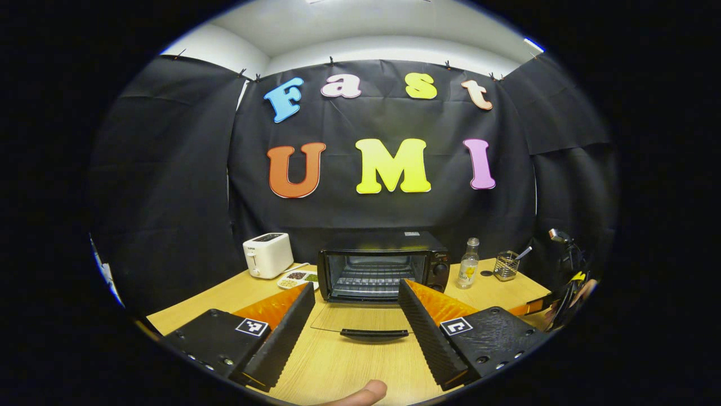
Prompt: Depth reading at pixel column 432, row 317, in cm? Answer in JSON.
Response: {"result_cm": 7.9}

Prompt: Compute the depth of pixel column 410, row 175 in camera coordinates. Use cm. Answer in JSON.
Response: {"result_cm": 77.3}

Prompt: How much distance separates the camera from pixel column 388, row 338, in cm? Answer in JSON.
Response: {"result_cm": 26.0}

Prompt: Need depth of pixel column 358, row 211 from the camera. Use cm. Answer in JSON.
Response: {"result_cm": 79.6}

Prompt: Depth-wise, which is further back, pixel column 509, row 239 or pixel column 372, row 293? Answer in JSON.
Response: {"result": "pixel column 509, row 239"}

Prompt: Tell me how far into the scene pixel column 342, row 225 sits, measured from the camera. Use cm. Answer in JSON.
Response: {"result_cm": 80.0}

